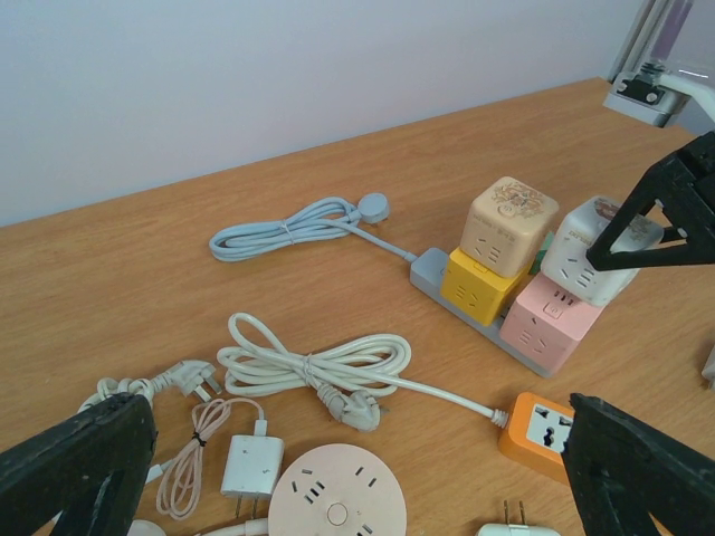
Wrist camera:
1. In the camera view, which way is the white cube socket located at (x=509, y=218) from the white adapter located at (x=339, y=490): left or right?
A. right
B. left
A
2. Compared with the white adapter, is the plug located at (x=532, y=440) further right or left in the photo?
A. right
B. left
A
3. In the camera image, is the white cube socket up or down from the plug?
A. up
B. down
A
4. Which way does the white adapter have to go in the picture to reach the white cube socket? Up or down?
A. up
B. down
A
